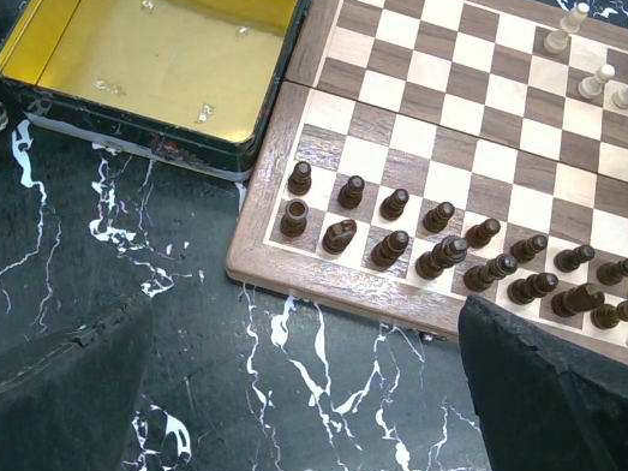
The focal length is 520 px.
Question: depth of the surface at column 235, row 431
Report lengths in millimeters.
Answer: 319

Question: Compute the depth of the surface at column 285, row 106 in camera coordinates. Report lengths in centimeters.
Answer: 36.5

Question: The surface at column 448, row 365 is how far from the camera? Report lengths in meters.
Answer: 0.347

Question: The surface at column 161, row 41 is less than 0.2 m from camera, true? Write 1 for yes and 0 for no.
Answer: 0

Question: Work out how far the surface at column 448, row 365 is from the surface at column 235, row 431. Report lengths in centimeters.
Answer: 14.5

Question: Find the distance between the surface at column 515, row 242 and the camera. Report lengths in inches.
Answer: 13.9

